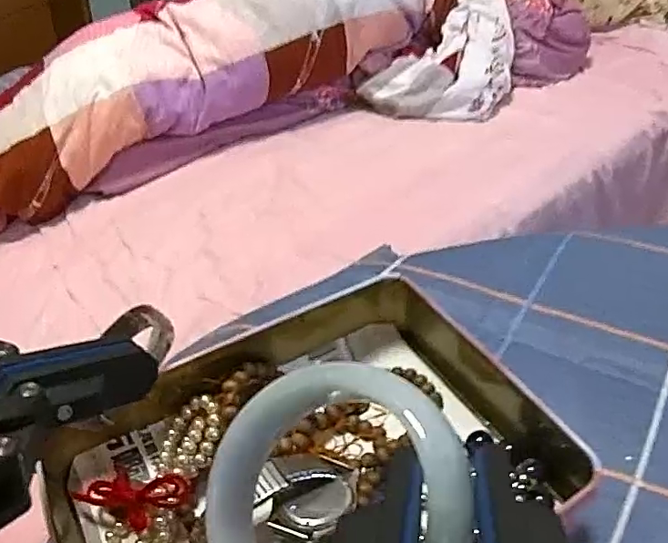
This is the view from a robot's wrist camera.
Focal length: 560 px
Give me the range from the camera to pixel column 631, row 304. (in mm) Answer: around 294 mm
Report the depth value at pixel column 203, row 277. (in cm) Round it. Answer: around 65 cm
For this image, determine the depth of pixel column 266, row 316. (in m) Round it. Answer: around 0.34 m
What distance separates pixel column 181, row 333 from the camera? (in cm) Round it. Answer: around 57 cm
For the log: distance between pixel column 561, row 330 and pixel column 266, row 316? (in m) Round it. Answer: around 0.17 m
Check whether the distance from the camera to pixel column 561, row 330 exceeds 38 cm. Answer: no
